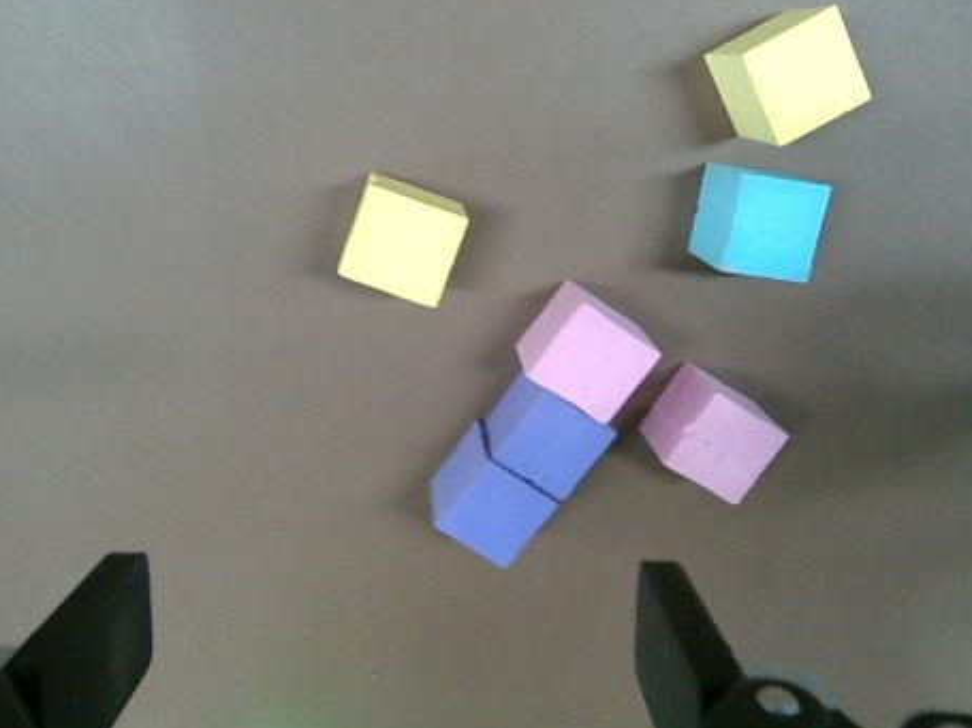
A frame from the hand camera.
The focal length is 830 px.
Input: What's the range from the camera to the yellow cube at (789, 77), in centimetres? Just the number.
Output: 47.9
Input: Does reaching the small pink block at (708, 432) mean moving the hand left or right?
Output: right
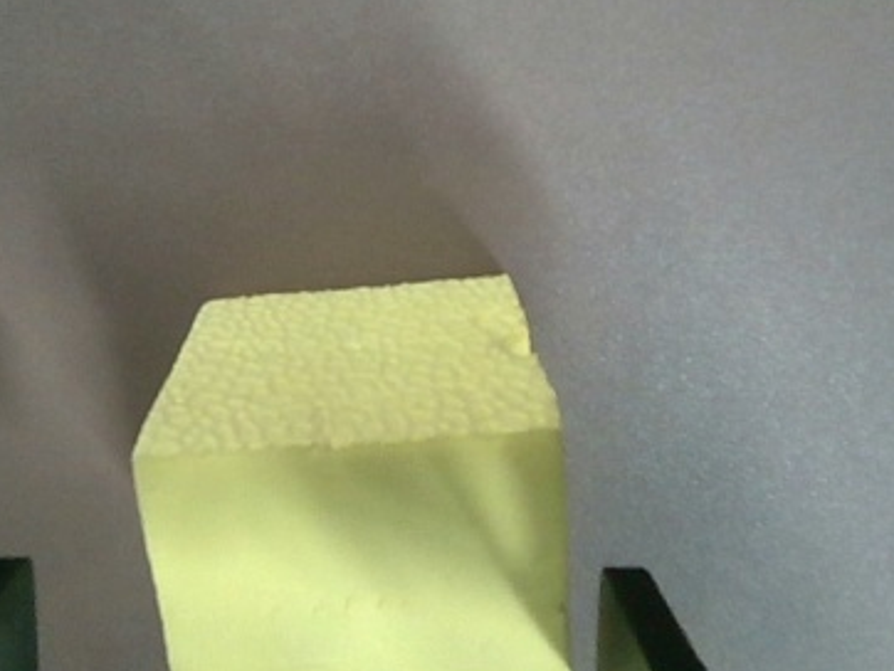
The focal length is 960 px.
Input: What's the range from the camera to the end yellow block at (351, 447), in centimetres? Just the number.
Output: 12.9
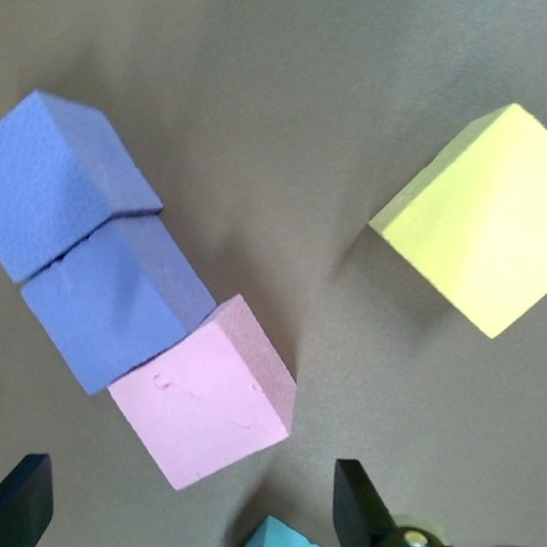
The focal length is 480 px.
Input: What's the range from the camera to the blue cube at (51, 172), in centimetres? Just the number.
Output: 20.1
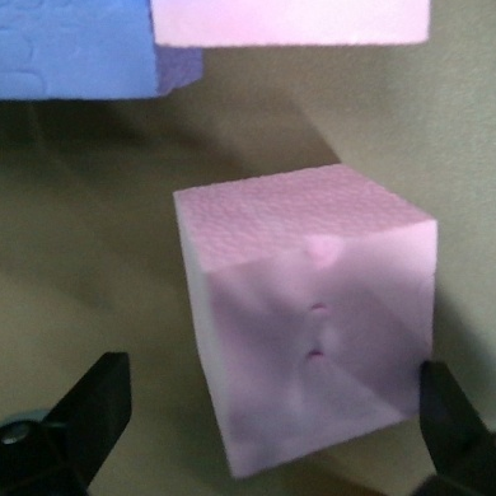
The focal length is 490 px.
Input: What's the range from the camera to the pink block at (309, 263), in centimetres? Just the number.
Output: 12.0
